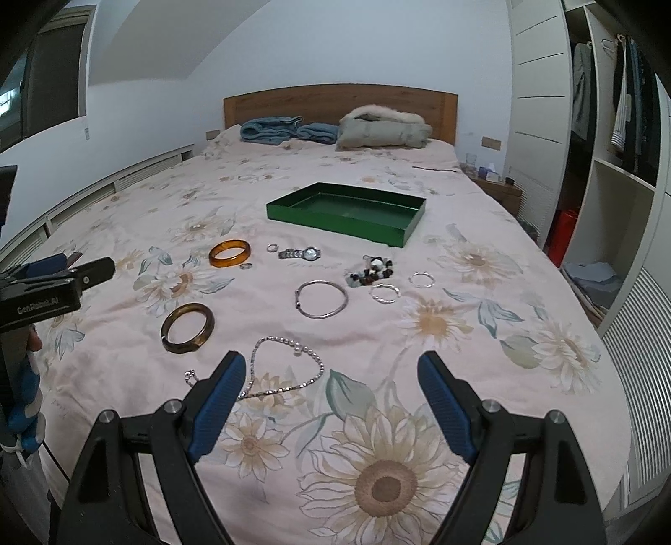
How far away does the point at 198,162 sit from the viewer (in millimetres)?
1335

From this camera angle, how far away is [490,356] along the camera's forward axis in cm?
23.1

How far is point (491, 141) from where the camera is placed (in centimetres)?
148.1

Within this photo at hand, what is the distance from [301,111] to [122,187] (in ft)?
4.882

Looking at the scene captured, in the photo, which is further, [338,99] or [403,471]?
[338,99]

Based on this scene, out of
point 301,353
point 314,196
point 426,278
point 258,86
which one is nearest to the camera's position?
point 301,353

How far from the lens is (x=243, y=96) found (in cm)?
161.7

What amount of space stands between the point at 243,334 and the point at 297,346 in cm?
6.5

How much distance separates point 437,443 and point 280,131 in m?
1.762

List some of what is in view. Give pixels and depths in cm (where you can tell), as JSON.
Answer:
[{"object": "pearl necklace", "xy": [289, 364]}, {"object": "floral bedspread", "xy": [440, 259], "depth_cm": 39.0}, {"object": "watch", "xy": [300, 252], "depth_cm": 41.2}, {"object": "wooden headboard", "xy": [339, 100], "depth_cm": 153.7}, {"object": "green tray", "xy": [402, 226]}]

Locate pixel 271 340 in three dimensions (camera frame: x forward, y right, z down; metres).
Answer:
(0.269, -0.065, 0.062)

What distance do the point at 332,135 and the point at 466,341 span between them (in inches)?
61.25

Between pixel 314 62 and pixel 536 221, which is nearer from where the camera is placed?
pixel 536 221

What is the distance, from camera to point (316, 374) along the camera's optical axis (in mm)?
236

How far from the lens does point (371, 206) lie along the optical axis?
58.7cm

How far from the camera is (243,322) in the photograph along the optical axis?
288 millimetres

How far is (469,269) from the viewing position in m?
0.366

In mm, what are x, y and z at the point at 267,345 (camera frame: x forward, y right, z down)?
(263, -69, 67)
